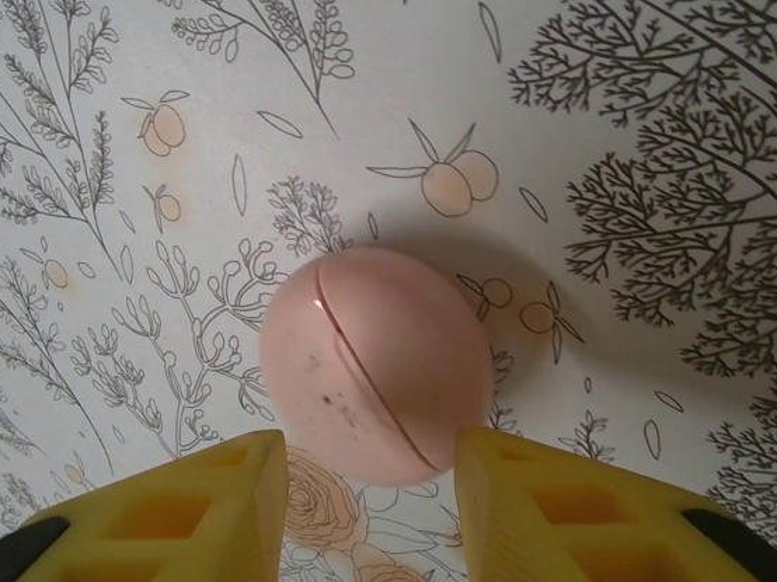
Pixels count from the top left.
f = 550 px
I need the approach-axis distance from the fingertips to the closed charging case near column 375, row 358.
10mm.
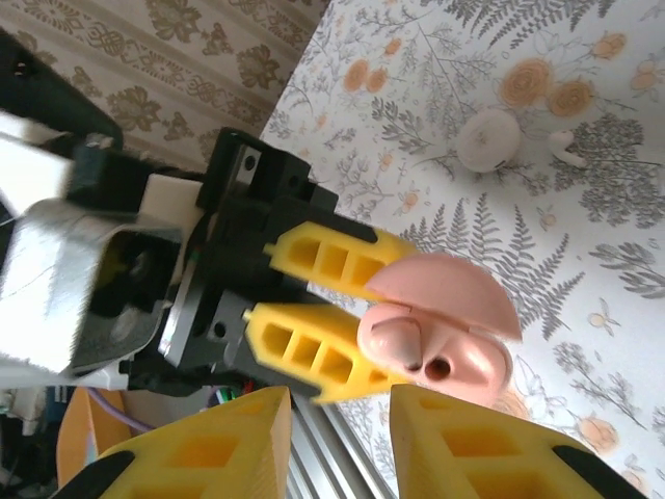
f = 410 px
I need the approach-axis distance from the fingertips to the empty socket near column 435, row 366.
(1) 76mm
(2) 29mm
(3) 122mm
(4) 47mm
(2) 29mm
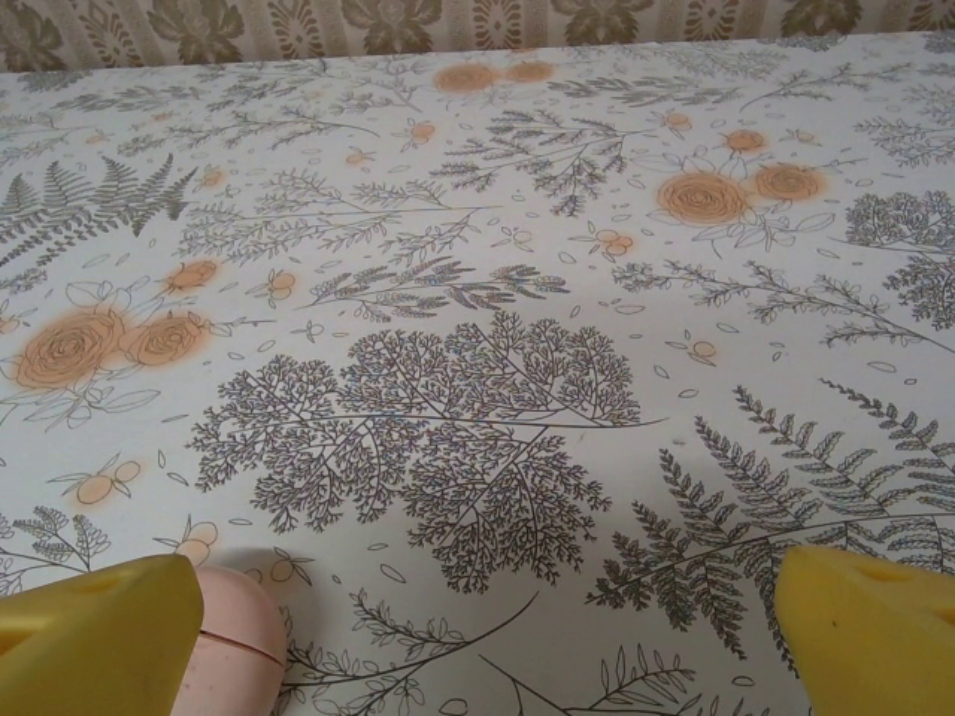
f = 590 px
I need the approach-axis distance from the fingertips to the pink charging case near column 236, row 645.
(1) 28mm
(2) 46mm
(1) 28mm
